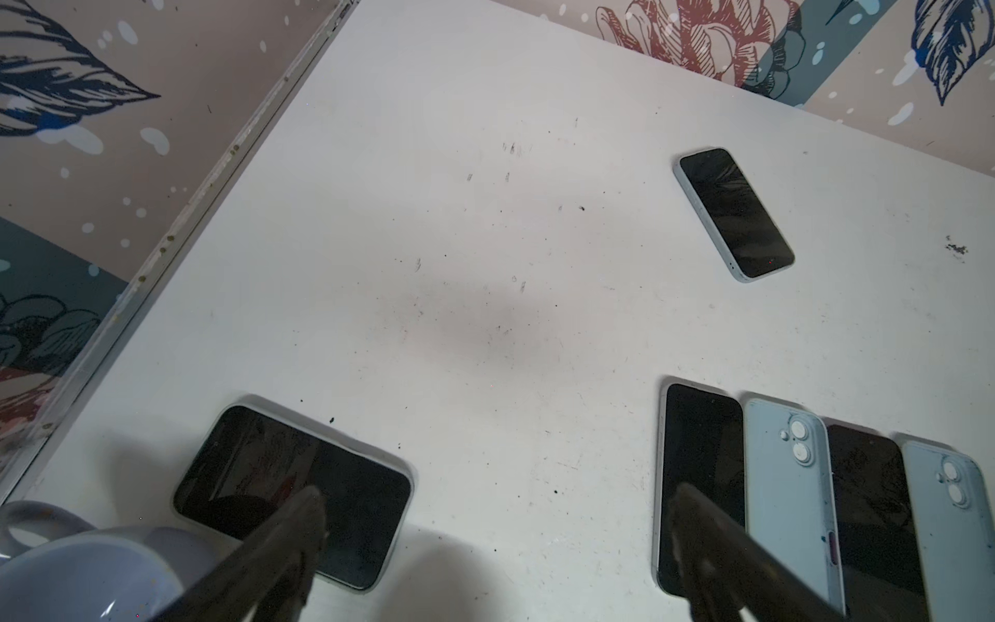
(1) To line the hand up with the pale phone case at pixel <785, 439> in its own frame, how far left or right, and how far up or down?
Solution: 10.2 inches right, 5.9 inches down.
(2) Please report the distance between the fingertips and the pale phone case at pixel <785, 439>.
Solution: 13.3 inches.
